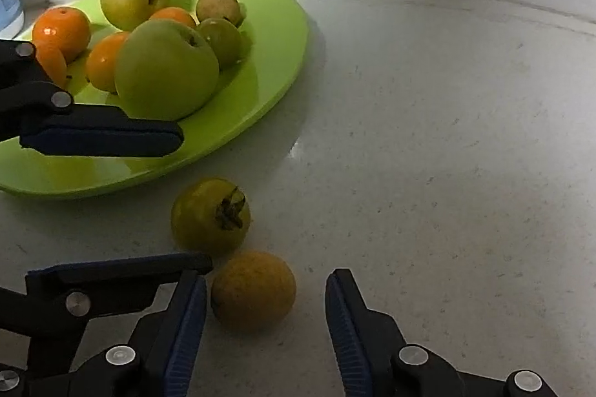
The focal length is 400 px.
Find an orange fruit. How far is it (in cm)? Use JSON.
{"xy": [252, 290], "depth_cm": 11.9}
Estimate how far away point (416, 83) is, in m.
0.208
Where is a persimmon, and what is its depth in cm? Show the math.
Location: (210, 215)
Endpoints: (171, 207), (249, 226)
Apparent span = √((249 - 171)² + (226 - 207)²) = 80 px
True span ≈ 2.9 cm
Depth = focal length · true span / apparent span = 400 · 2.9 / 80 = 14.5 cm
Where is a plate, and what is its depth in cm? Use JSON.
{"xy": [273, 51], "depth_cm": 20.8}
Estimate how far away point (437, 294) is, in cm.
13.3
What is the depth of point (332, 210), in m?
0.162
